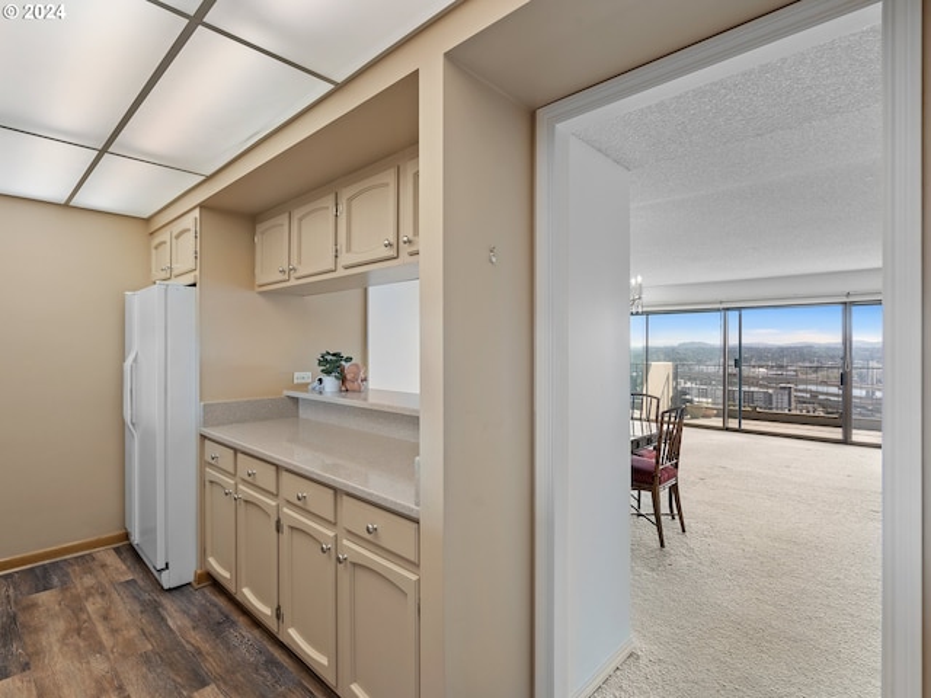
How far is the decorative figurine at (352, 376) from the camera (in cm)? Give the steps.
Opposite edges: (354, 361), (354, 392)
Actual span: about 19.6 cm
Apparent span = 392 - 361 = 31 px
Focal length: about 480 px
Depth = focal length * actual span / apparent span = 480 * 19.6 / 31 = 303.5 cm
